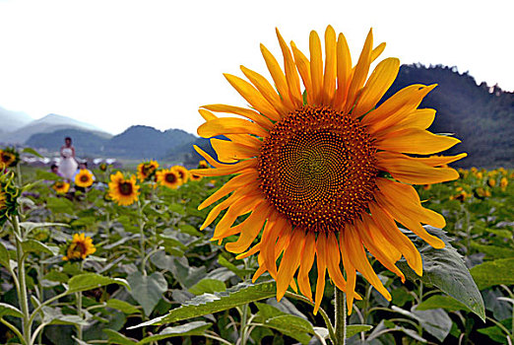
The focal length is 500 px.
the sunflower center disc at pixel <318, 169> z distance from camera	46.7 cm
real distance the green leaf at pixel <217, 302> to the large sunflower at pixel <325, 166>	15.9 cm
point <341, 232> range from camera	46.1 cm
